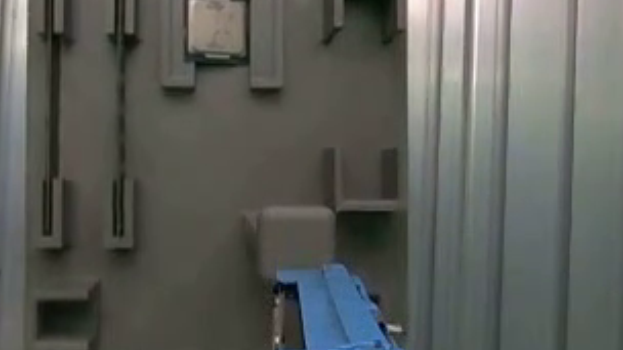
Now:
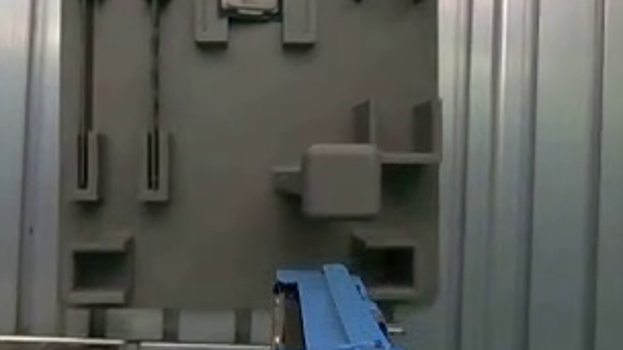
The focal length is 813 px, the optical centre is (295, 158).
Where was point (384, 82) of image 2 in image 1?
[352, 125]
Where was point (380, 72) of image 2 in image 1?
[348, 115]
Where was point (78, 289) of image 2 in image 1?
[43, 337]
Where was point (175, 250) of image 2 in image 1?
[142, 295]
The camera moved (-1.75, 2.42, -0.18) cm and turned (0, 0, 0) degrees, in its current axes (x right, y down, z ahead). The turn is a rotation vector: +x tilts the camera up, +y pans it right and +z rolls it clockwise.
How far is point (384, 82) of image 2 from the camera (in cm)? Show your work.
Match in image 1: (352, 125)
Lens distortion: small
Without the rotation = (352, 125) rotated by (0, 0, 0) degrees = (352, 125)
Shift in y = 125 - 82 = 43 px
Pixels from centre = 125 - 158 = -33 px
Depth = (focal length * move down - pixels from centre * move ahead) / shift = (813 * 2.42 - (-33) * (-0.18)) / 43 = (1967.46 - 5.94) / 43 = 1961.52 / 43 = 45.6 cm
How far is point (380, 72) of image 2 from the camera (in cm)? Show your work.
Match in image 1: (348, 115)
Lens distortion: small
Without the rotation = (348, 115) rotated by (0, 0, 0) degrees = (348, 115)
Shift in y = 115 - 72 = 43 px
Pixels from centre = 115 - 158 = -43 px
Depth = (focal length * move down - pixels from centre * move ahead) / shift = (813 * 2.42 - (-43) * (-0.18)) / 43 = (1967.46 - 7.74) / 43 = 1959.72 / 43 = 45.6 cm
